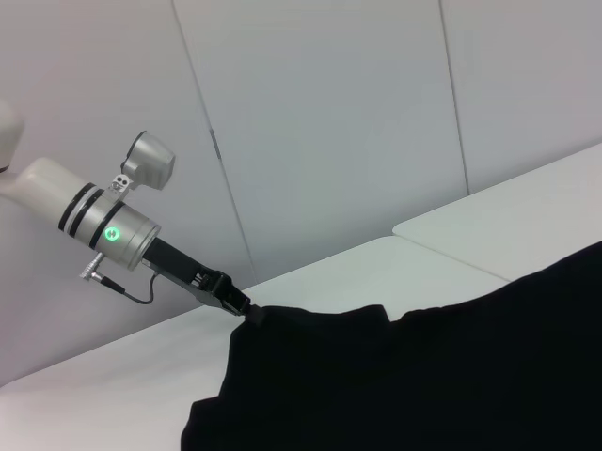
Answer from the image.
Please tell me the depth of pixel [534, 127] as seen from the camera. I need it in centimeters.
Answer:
About 96.6 centimetres from the camera.
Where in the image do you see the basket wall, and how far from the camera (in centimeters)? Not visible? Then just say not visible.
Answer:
not visible
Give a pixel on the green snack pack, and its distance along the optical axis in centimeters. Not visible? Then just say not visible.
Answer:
not visible
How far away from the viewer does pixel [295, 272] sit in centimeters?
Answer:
Roughly 83.7 centimetres.
